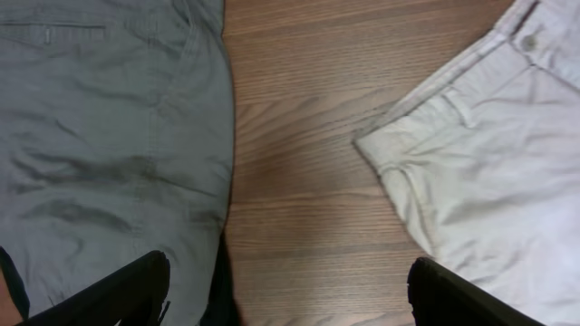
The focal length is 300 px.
range to the surface at [48, 198] - 33.7 cm
range delta the surface at [543, 125] minus the surface at [167, 286] - 24.8 cm
measured distance the surface at [361, 230] to the surface at [167, 286] - 31.0 cm
